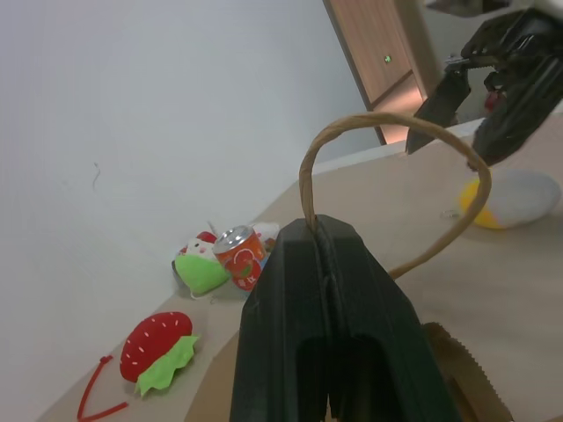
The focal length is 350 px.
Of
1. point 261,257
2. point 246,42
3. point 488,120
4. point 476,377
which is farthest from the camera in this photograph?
point 246,42

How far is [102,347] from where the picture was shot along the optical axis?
0.55m

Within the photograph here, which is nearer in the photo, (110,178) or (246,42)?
(110,178)

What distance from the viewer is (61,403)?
0.49 meters

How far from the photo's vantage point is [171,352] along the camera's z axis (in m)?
0.41

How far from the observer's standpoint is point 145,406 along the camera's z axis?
39.6 cm

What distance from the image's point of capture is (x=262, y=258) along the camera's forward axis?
0.48 m

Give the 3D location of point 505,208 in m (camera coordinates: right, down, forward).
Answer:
(0.223, -0.001, 0.348)

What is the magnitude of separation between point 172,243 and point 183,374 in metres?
0.29

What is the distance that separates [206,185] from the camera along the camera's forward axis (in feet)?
2.41

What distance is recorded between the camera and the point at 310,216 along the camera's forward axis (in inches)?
3.69

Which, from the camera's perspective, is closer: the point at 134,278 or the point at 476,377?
the point at 476,377

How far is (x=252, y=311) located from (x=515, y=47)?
21.4 cm

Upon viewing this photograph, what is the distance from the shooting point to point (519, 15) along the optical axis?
19.0 centimetres

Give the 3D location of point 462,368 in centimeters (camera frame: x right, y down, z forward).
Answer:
(3.6, 3.2, 7.0)

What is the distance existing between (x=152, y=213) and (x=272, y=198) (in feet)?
1.02

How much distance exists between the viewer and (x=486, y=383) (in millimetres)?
72

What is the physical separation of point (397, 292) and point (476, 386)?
0.03m

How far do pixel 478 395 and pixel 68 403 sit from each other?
1.892ft

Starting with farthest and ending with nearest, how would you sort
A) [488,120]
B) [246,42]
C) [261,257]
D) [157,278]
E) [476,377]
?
[246,42], [157,278], [261,257], [488,120], [476,377]

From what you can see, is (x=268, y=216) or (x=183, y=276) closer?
(x=183, y=276)

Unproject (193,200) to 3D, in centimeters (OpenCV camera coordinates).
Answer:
(-17.9, -1.9, 70.6)
